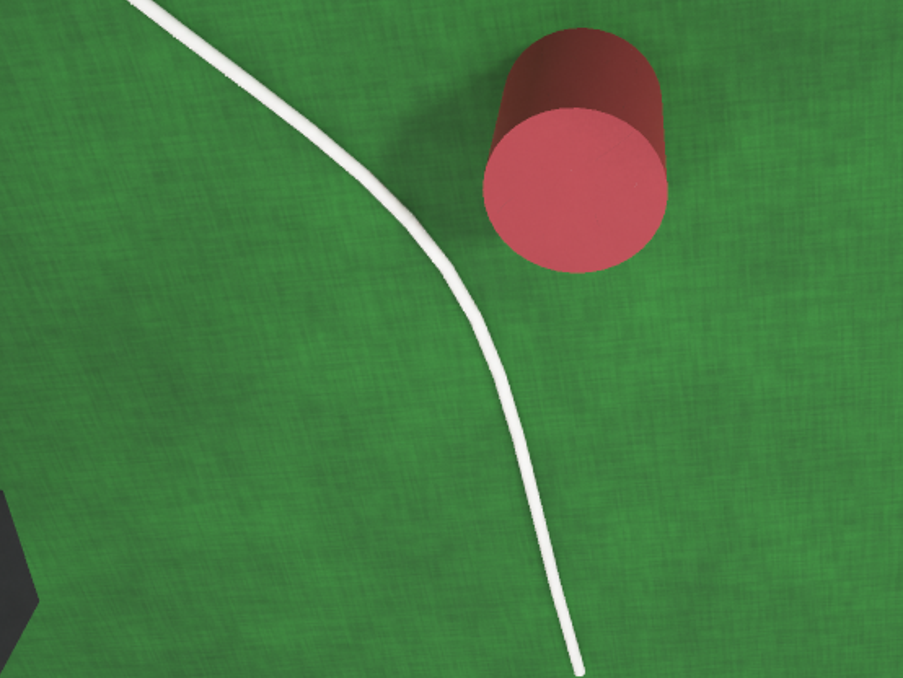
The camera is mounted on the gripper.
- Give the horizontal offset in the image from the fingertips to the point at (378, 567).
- left: 0.076 meters
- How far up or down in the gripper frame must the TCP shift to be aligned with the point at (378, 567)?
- down: 0.235 meters
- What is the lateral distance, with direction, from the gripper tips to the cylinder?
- right: 0.004 meters
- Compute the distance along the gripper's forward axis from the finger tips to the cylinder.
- 0.178 meters
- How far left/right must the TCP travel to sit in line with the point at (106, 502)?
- left: 0.173 meters
